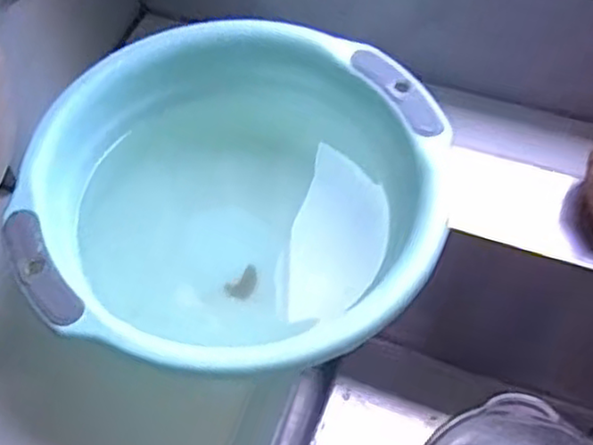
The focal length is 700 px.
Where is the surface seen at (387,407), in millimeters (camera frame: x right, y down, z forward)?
(87, 179, 676)

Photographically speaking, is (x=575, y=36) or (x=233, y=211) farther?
(x=575, y=36)

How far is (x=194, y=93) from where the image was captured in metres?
0.495

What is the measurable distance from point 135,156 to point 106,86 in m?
0.051

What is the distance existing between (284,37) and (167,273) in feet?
0.589

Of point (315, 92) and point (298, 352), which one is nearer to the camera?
point (298, 352)

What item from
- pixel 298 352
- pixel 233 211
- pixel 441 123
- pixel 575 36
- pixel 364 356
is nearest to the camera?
pixel 298 352

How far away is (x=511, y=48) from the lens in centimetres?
58.6

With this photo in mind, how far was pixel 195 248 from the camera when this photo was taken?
500 mm

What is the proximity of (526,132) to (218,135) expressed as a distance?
0.260 metres

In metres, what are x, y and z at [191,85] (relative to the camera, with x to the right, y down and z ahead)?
(-0.074, -0.095, 0.492)

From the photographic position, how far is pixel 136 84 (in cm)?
48.1

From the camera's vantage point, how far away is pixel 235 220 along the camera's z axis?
0.512 metres

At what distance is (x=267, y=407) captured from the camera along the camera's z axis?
0.435 meters

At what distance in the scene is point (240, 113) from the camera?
504mm

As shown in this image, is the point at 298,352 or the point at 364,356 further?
the point at 364,356

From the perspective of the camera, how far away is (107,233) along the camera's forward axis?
479 millimetres

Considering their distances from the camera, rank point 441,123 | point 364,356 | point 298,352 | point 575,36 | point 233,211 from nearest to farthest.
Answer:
1. point 298,352
2. point 441,123
3. point 233,211
4. point 575,36
5. point 364,356

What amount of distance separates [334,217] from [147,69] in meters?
0.167

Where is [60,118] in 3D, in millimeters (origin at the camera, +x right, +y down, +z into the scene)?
(-157, -69, 459)

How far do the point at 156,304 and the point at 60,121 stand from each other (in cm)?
13.8

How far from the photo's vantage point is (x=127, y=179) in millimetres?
491

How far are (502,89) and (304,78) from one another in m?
0.197
